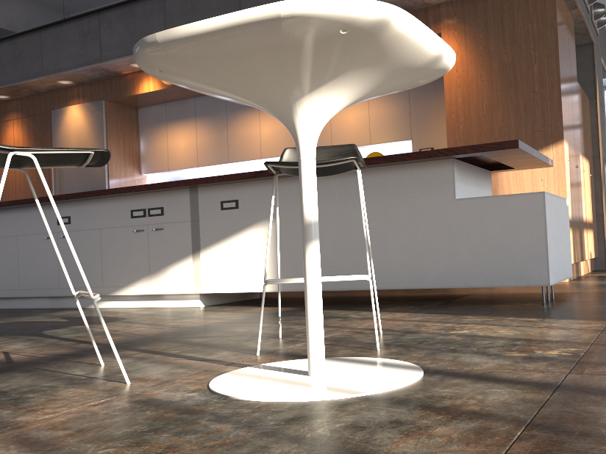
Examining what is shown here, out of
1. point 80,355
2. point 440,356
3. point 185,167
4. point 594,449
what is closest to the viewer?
point 594,449

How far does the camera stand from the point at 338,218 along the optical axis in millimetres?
4384

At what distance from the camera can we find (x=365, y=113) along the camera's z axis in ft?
23.7

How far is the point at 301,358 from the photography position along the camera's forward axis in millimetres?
2280

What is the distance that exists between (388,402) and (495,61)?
5065 mm

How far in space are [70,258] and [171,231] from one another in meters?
1.14

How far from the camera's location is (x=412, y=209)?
4112 mm

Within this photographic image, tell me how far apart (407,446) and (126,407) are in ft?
2.64

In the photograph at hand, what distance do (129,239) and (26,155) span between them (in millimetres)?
3444

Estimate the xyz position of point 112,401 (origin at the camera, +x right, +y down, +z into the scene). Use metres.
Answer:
(-0.50, 0.46, 1.76)

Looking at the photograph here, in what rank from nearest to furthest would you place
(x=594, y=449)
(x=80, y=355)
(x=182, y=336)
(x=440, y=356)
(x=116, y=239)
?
(x=594, y=449)
(x=440, y=356)
(x=80, y=355)
(x=182, y=336)
(x=116, y=239)

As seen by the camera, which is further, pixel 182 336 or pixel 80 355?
pixel 182 336

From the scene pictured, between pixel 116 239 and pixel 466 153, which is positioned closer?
pixel 466 153

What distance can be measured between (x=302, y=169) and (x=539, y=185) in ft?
14.3

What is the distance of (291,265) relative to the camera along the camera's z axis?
15.0 feet

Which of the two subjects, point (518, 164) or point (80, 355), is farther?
point (518, 164)

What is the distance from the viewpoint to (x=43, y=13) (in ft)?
30.5

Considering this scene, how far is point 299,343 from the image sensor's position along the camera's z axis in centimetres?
266

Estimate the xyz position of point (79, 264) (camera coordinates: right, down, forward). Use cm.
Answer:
(-66, 11, 199)

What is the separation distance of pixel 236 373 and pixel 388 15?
1146mm

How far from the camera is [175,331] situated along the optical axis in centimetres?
339

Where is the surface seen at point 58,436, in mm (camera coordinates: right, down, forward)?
(-521, 448, 1436)

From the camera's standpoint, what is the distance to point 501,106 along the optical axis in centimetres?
589
